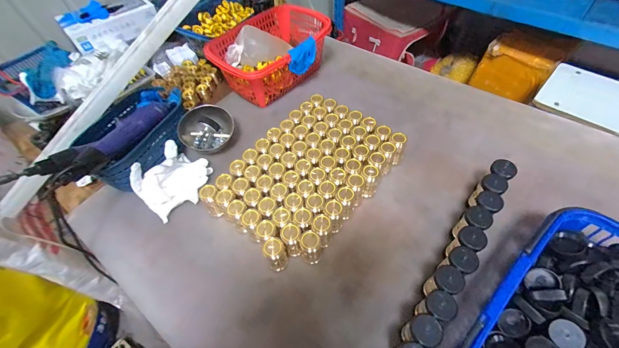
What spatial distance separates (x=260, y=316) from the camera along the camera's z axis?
414 millimetres

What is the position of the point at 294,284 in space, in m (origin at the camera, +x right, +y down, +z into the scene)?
(-0.024, 0.175, 0.436)

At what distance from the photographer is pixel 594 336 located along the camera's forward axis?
30.7 centimetres

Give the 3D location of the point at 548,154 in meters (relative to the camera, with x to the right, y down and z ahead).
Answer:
(0.449, -0.036, 0.518)

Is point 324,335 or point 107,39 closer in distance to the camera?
point 324,335

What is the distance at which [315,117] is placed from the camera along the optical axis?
1.833ft

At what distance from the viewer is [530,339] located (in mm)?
323

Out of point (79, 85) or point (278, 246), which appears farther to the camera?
point (79, 85)

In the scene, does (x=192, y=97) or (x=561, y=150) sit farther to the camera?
(x=192, y=97)

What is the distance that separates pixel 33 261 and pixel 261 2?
0.826m

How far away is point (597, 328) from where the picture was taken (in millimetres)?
308

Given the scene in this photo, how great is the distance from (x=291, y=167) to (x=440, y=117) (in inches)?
14.31

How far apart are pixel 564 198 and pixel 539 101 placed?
1.660 feet

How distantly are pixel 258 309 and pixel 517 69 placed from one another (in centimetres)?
128.2

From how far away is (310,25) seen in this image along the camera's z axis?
796 millimetres

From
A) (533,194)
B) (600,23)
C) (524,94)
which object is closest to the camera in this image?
(533,194)

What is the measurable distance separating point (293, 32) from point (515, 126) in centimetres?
60.1

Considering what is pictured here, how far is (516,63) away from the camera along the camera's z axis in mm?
1084

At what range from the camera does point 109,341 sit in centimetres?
86.1

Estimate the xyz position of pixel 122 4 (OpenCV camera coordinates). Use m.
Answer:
(-0.504, -0.456, 0.742)

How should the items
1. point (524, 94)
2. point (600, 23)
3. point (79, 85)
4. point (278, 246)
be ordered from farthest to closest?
1. point (524, 94)
2. point (600, 23)
3. point (79, 85)
4. point (278, 246)

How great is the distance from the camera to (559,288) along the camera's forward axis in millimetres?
327

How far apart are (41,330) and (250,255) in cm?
69.1
